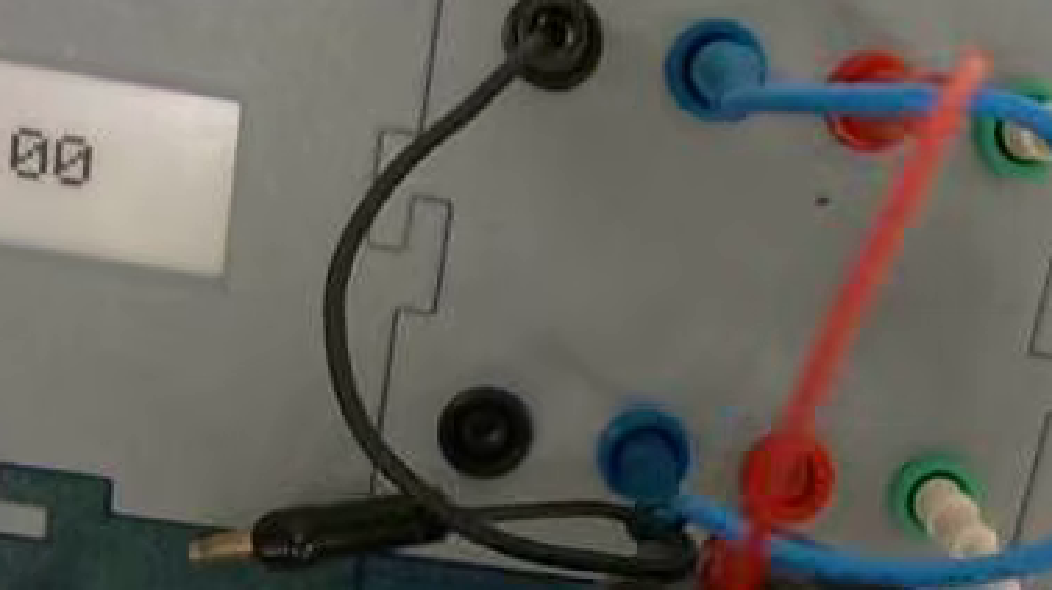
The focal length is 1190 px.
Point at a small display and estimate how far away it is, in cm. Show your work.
Location: (23, 154)
Edges: (31, 246), (59, 70)
Apparent size = sqrt((59 - 31)^2 + (246 - 70)^2) = 178 px
True size ≈ 2.5 cm
Distance from the camera = focal length * true size / apparent size = 1190 * 2.5 / 178 = 16.7 cm
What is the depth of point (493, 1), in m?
0.16
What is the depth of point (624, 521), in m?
0.17
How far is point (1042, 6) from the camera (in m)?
0.17
